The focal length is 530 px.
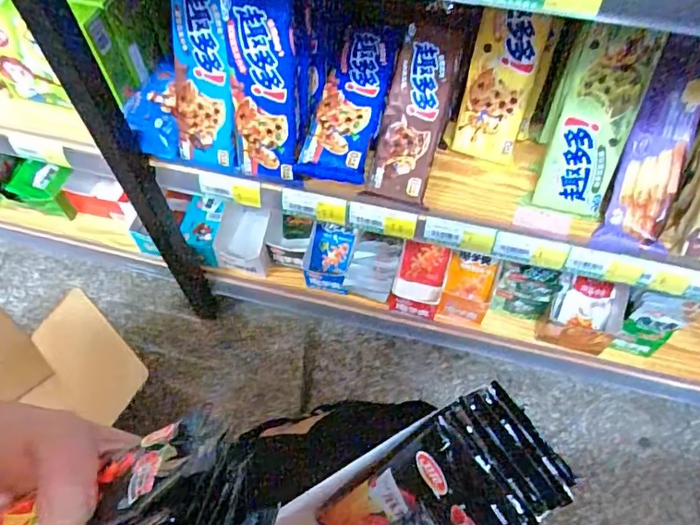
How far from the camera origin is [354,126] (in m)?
0.578

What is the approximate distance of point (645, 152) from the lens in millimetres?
570

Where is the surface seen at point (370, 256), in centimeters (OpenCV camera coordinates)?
(3.1, -0.9, 79.3)

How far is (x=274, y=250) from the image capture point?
0.830 m

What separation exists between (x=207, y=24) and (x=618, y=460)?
0.840 m

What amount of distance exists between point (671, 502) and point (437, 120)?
0.681m

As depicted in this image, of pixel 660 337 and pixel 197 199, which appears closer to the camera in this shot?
pixel 660 337

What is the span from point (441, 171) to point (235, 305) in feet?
1.612

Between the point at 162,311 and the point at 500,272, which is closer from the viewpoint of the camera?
the point at 500,272

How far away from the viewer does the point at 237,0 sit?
19.38 inches

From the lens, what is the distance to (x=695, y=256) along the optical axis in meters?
0.560

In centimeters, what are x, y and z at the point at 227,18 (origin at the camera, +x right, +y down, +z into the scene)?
(-11.5, -23.0, 50.0)

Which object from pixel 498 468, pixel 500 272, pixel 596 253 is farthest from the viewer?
pixel 500 272

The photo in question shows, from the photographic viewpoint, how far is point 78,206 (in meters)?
0.907

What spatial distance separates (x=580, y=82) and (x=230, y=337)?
69.2 centimetres

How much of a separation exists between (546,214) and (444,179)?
0.122 metres

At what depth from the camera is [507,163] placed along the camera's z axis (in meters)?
0.628

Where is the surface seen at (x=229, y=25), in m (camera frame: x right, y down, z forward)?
(-0.114, -0.225, 0.503)

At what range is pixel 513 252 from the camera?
599 millimetres

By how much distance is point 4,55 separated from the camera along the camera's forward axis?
2.046 ft

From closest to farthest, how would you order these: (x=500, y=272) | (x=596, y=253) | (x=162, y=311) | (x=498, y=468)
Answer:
(x=498, y=468) < (x=596, y=253) < (x=500, y=272) < (x=162, y=311)

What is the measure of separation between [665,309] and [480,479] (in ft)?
1.804

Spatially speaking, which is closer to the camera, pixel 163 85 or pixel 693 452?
pixel 163 85
